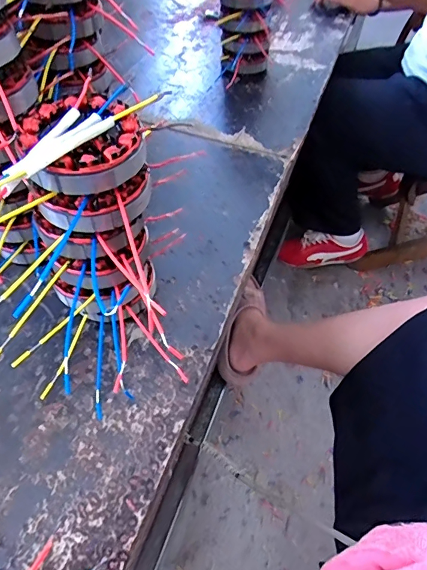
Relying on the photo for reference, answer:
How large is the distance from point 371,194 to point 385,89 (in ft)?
1.57

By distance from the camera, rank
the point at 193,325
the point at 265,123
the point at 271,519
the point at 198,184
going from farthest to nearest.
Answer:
the point at 271,519, the point at 265,123, the point at 198,184, the point at 193,325

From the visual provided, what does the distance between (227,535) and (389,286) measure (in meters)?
0.73

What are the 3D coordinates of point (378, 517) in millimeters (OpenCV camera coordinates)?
(188, 265, 478)

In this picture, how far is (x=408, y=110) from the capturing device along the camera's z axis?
2.783 feet

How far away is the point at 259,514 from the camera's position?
809 mm

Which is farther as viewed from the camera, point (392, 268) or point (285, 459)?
point (392, 268)

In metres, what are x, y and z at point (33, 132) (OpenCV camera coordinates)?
(-0.126, -0.107, 0.296)

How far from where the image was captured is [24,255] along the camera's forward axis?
451 millimetres

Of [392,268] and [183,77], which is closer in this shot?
[183,77]

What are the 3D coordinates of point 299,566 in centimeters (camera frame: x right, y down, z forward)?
(15.4, 50.6, 75.5)

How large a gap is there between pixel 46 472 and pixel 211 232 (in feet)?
0.99

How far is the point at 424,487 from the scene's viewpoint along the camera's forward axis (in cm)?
43.6

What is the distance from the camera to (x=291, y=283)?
1.14m

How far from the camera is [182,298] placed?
445mm

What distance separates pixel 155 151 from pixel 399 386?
46.8 centimetres

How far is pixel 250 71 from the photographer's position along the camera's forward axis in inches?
28.82

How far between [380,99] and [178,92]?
42.7 cm

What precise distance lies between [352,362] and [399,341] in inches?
3.11

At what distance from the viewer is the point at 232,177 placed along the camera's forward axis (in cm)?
57.0

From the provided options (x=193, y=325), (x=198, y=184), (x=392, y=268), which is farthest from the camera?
(x=392, y=268)

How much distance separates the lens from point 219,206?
0.54 meters

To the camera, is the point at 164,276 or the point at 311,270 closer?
the point at 164,276
